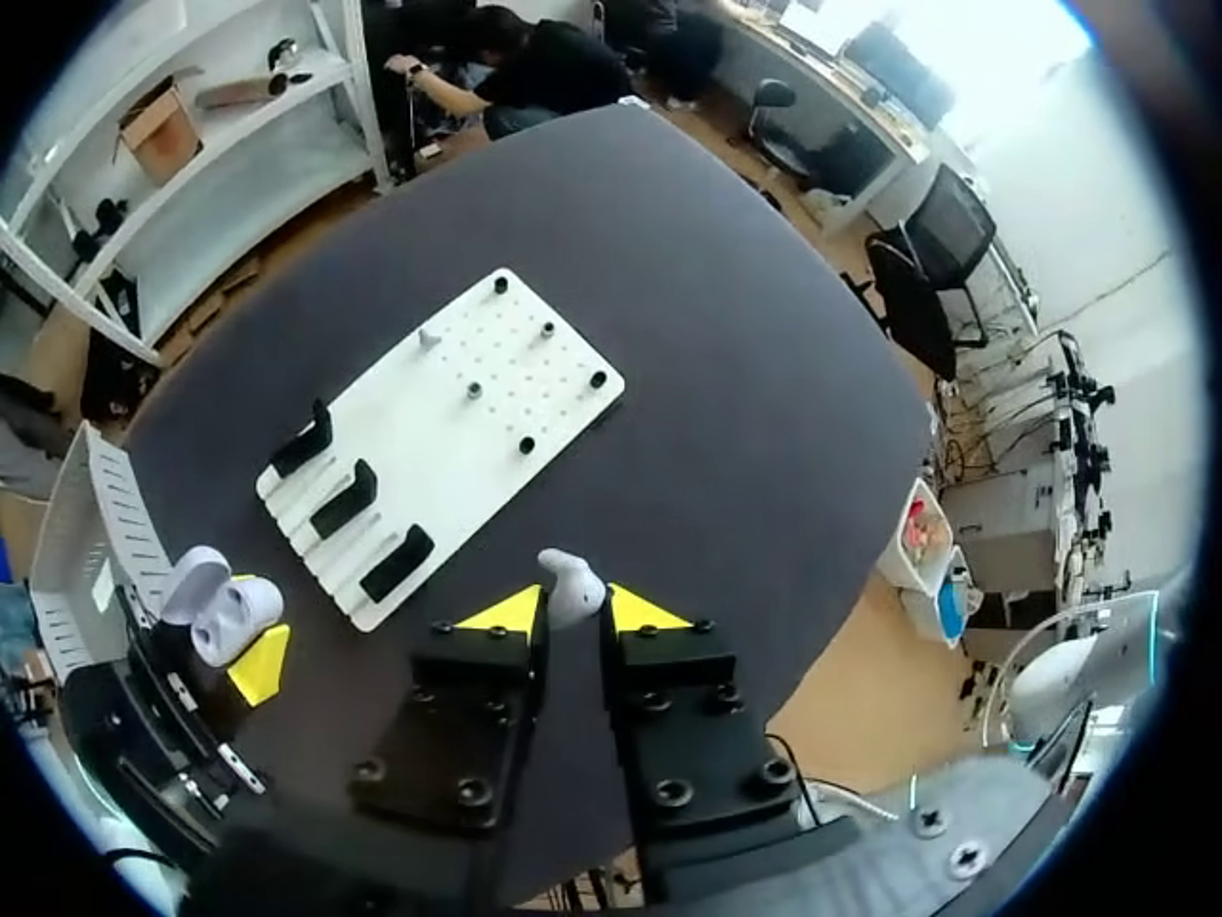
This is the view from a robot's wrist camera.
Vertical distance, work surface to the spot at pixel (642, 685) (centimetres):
23.6
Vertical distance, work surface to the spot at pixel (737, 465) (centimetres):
0.0
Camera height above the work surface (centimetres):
31.2
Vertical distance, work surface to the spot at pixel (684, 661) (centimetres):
23.9
